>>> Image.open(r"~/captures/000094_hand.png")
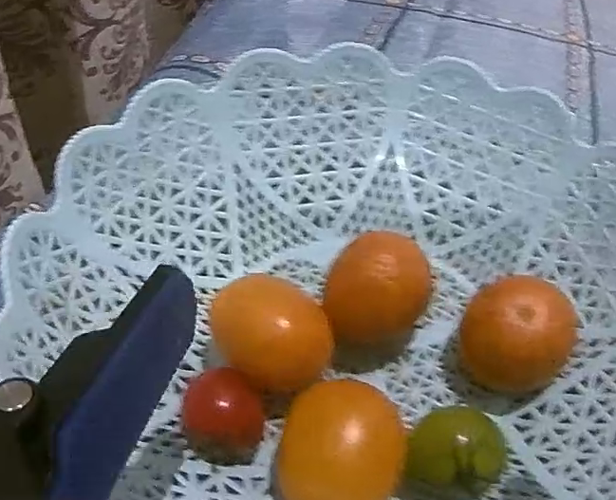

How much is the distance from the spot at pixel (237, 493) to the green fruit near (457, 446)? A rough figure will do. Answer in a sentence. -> They're about 0.07 m apart.
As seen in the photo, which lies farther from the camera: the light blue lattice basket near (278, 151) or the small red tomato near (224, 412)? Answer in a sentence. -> I'd go with the light blue lattice basket.
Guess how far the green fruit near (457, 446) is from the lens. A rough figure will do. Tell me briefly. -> About 0.15 m from the camera.
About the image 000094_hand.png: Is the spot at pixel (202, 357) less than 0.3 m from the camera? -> yes
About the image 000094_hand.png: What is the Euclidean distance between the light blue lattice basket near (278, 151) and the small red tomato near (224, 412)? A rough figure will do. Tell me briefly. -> 0.11 m
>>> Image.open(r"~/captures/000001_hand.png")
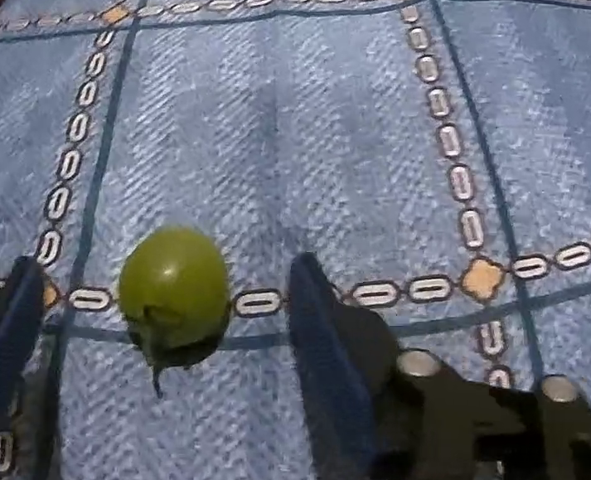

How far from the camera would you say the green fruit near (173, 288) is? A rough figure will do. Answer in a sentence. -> I'd estimate 0.12 m.
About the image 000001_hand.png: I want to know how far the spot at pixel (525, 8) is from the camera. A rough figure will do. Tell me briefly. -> 0.20 m.
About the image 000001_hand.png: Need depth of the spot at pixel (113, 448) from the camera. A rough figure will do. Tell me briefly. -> Approximately 0.12 m.
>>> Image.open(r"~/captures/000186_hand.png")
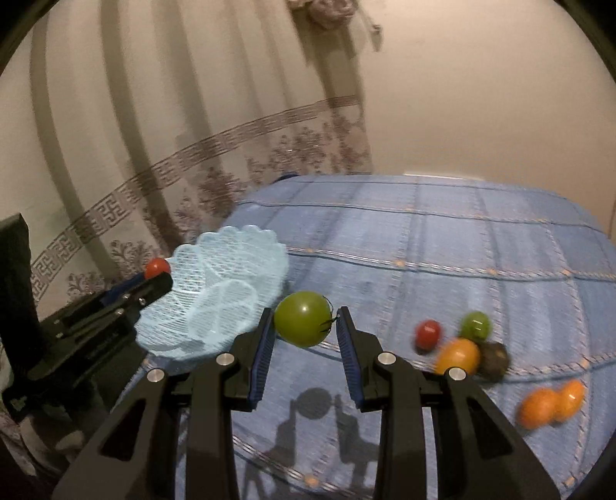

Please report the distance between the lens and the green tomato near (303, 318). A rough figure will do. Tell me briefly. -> Roughly 0.11 m from the viewpoint.
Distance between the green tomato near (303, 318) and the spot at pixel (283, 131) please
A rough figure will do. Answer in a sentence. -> They're about 0.66 m apart.
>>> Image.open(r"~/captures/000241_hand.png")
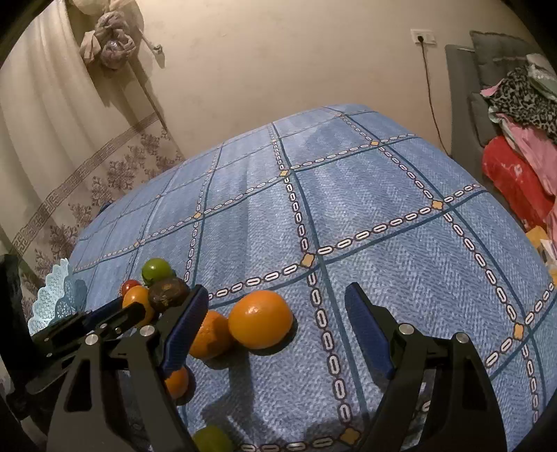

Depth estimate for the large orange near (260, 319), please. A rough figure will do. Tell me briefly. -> 0.12 m from the camera.
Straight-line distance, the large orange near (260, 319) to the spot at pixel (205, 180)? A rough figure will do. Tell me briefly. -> 0.29 m or so.
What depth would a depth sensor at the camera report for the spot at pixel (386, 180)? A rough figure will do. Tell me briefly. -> Somewhere near 0.19 m.
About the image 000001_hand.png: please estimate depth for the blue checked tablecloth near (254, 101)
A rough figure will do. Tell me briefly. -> Depth: 0.17 m.
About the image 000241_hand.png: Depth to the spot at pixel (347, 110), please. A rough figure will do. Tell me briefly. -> 0.35 m.
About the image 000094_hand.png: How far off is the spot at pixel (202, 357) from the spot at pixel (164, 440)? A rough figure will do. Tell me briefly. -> About 0.04 m.
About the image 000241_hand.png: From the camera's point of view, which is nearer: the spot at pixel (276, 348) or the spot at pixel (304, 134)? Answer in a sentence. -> The spot at pixel (276, 348) is closer to the camera.
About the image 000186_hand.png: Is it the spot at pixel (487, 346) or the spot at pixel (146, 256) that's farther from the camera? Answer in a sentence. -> It would be the spot at pixel (146, 256).
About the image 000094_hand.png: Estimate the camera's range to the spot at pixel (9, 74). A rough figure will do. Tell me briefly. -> Roughly 0.30 m from the viewpoint.
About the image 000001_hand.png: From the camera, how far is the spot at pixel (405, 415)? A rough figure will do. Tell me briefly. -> Looks like 0.08 m.
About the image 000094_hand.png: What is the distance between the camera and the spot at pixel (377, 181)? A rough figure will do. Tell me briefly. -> Roughly 0.24 m from the viewpoint.
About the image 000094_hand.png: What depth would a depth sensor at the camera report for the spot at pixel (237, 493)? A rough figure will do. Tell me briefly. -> About 0.16 m.
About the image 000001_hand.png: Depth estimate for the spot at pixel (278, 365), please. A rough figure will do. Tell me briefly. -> Close to 0.13 m.
